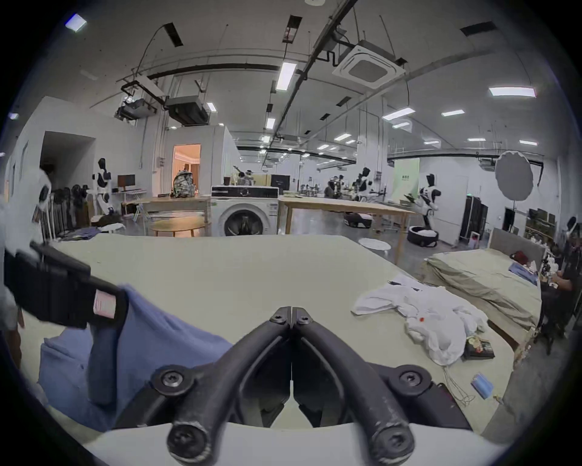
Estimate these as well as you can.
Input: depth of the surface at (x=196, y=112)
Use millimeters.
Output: 4007 millimeters.
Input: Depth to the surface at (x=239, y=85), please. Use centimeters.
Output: 514.9 centimeters.
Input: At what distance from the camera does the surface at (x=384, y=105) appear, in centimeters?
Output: 519.7 centimeters.
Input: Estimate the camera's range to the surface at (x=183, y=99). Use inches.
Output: 132.3 inches.
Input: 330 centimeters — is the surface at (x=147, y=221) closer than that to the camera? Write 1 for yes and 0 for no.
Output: 1
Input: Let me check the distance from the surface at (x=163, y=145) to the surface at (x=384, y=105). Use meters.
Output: 8.820 meters.
